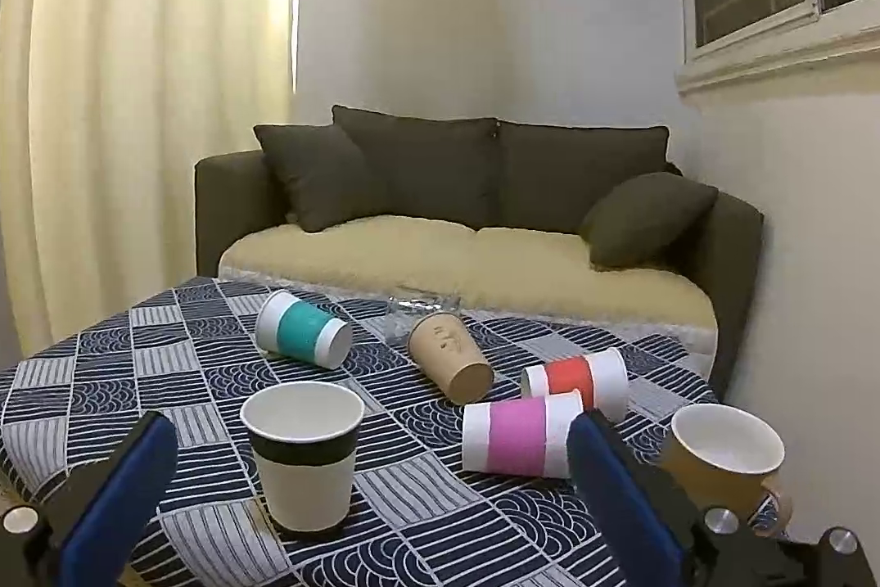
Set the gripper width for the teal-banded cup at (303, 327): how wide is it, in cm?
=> 6.3 cm
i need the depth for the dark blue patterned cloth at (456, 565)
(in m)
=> 0.278 m
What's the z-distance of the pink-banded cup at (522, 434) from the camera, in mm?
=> 347 mm
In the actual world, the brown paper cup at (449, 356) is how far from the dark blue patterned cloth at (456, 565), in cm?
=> 23.0 cm
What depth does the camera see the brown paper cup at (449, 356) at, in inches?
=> 18.9 in
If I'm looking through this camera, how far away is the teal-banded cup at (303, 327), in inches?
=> 21.2 in
